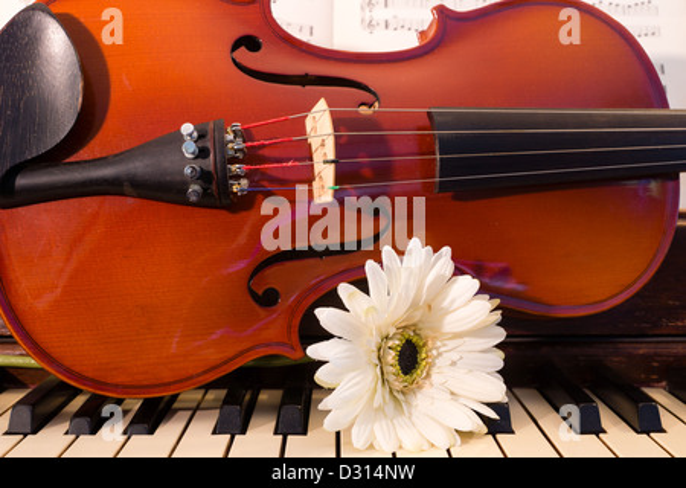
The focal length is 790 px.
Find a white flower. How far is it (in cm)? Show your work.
Pixel: (410, 354)
Edges: (381, 449), (444, 247)
Span in the image = √((444 − 381)² + (449 − 247)²) = 212 px
Actual span ≈ 8.9 cm
Depth = focal length × actual span ÷ span in the image = 790 × 8.9 ÷ 212 = 33.2 cm
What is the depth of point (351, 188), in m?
0.364
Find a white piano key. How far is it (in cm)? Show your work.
Pixel: (560, 429)
Edges: (514, 391), (613, 456)
Span in the image = √((613 − 514)² + (456 − 391)²) = 118 px
Actual span ≈ 5.3 cm
Depth = focal length × actual span ÷ span in the image = 790 × 5.3 ÷ 118 = 35.5 cm
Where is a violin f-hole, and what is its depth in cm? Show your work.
Pixel: (296, 78)
Edges: (230, 52), (380, 99)
Span in the image = √((380 − 230)² + (99 − 52)²) = 157 px
Actual span ≈ 7.4 cm
Depth = focal length × actual span ÷ span in the image = 790 × 7.4 ÷ 157 = 37.2 cm
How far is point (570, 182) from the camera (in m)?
0.376
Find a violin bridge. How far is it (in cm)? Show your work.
Pixel: (322, 151)
Edges: (320, 99), (325, 202)
Span in the image = √((325 − 320)² + (202 − 99)²) = 103 px
Actual span ≈ 4.6 cm
Depth = focal length × actual span ÷ span in the image = 790 × 4.6 ÷ 103 = 35.3 cm
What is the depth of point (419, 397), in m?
0.341
